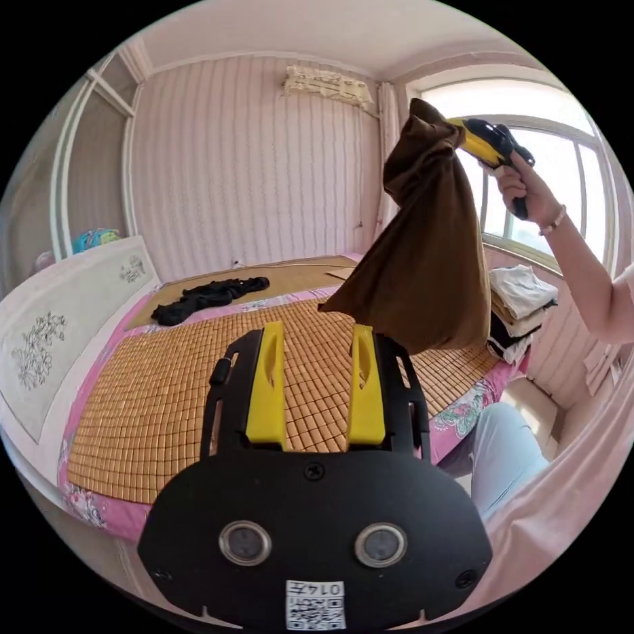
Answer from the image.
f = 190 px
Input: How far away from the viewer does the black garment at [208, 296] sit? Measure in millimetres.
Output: 1093 mm.
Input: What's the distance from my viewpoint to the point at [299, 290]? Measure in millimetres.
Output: 1224 mm.
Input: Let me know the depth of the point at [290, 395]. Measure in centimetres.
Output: Close to 52.0 cm.
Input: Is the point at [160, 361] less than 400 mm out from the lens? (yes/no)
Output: no
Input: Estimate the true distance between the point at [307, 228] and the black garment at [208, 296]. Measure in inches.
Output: Approximately 51.0 in.
